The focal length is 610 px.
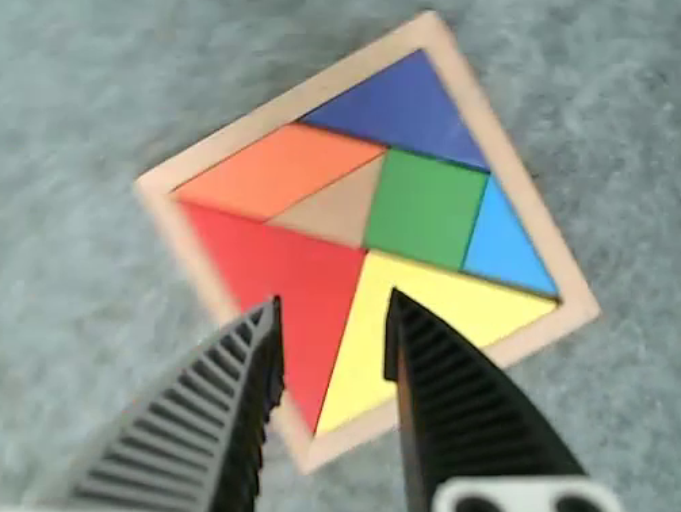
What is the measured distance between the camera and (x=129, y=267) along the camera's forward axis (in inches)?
8.91

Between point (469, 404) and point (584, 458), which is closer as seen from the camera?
point (469, 404)

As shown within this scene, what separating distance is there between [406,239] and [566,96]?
0.076 meters

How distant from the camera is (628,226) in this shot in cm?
21.8

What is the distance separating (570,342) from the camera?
8.76 inches

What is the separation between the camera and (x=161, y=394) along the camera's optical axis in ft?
0.318

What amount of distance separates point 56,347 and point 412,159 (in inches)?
5.81

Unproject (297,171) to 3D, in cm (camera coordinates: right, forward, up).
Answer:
(-1.5, 21.3, 3.0)

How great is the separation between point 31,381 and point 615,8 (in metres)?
0.250

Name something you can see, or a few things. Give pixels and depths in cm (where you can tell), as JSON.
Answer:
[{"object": "yellow triangle", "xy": [462, 301], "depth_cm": 21.4}, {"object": "orange parallelogram", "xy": [280, 168], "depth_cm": 21.3}, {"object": "red triangle", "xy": [289, 286]}, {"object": "green square", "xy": [425, 209], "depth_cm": 21.3}, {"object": "square wooden tray", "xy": [153, 190], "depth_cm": 21.6}, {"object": "light blue triangle", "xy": [507, 251], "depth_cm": 21.3}]

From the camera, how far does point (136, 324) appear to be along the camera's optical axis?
8.95 inches

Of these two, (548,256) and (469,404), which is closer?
(469,404)

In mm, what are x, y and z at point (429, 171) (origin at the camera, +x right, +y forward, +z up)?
(31, 212, 30)

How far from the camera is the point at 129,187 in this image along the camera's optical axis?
0.736ft

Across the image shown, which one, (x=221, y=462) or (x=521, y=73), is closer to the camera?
(x=221, y=462)

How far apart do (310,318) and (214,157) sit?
6.6cm

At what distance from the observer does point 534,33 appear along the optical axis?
214 millimetres

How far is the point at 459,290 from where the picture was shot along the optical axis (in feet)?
0.703
